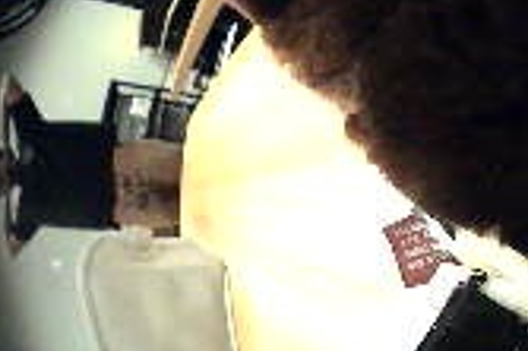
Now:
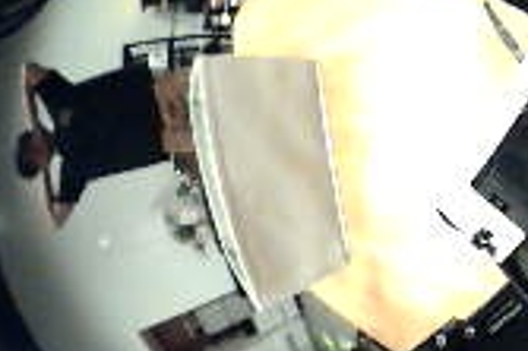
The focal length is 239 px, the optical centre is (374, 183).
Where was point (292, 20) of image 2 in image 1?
[214, 185]
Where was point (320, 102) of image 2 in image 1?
[228, 322]
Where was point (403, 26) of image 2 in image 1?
[305, 338]
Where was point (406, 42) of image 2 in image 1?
out of view
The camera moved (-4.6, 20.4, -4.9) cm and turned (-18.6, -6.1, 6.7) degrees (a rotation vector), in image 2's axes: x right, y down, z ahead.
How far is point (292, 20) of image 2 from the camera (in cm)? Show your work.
Match in image 1: (214, 185)
Lens distortion: too large to triangulate
Depth by eye ≈ 33.7 cm
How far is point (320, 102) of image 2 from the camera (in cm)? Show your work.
Match in image 1: (228, 322)
Lens distortion: too large to triangulate
Depth by eye ≈ 31.9 cm
